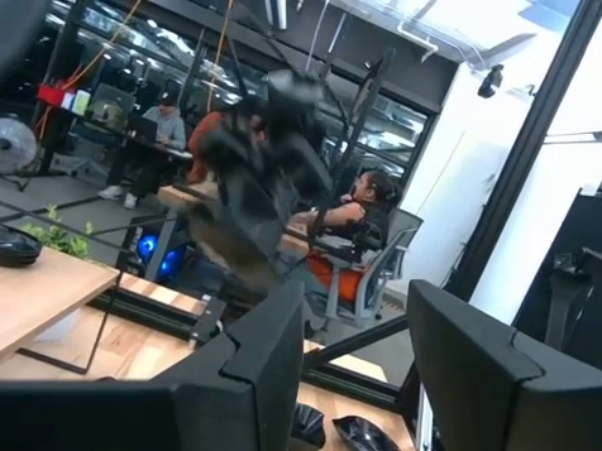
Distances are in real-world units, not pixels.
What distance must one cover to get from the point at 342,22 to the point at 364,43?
32.4 centimetres

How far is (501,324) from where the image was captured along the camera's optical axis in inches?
3.00

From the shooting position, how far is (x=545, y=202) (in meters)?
3.427

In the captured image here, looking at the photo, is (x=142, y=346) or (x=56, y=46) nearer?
(x=142, y=346)

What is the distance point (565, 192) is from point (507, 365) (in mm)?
4006

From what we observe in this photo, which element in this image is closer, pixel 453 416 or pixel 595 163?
pixel 453 416

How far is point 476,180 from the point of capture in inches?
151.45

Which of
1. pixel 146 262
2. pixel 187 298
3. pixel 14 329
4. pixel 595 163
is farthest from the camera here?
pixel 595 163

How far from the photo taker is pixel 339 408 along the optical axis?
2.295 ft

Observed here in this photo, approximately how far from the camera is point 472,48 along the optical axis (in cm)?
399.4

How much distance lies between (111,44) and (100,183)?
4.494 feet

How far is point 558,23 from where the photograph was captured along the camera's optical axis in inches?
104.97

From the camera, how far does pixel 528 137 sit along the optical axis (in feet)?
2.194

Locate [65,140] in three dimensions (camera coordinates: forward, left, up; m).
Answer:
(3.921, 2.196, 0.790)

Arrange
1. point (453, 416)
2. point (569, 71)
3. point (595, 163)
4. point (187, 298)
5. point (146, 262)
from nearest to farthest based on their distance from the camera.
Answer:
point (453, 416) → point (569, 71) → point (187, 298) → point (146, 262) → point (595, 163)

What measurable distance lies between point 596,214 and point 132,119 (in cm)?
382.4

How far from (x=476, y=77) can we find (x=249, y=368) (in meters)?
4.563

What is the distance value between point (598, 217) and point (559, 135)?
124.0 cm

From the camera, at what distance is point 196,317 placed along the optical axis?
0.787 metres

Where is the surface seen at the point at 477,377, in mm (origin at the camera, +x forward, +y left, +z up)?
(68, -30, -26)

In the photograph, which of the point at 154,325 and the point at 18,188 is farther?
the point at 18,188

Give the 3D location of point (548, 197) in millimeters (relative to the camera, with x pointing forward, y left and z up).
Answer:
(3423, -2139, 240)

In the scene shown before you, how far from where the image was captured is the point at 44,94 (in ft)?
12.286
